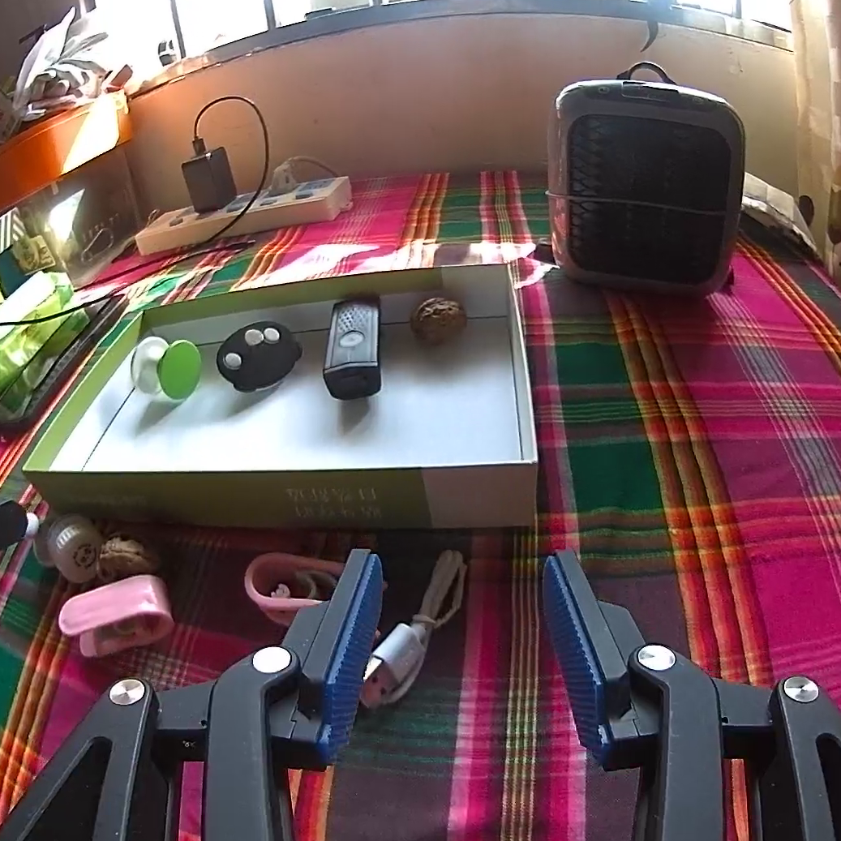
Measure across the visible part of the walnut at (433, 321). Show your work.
True span ≈ 2.9 cm
Opposite edges: (414, 332), (463, 307)
Span in the image = √((463 - 414)² + (332 - 307)²) = 55 px
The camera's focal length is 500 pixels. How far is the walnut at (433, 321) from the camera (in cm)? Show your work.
Depth = focal length · true span / span in the image = 500 · 2.9 / 55 = 26.4 cm
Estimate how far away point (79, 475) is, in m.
0.17
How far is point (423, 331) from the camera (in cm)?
25.7
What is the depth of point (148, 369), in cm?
24.4
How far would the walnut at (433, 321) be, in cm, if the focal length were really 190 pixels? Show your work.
Depth = focal length · true span / span in the image = 190 · 2.9 / 55 = 10.0 cm
